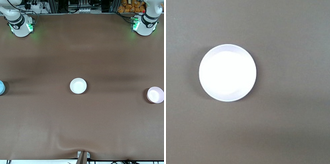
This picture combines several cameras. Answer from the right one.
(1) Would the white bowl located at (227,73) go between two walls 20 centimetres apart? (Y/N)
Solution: Y
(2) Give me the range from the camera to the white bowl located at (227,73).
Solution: I'd say 57.4 centimetres.
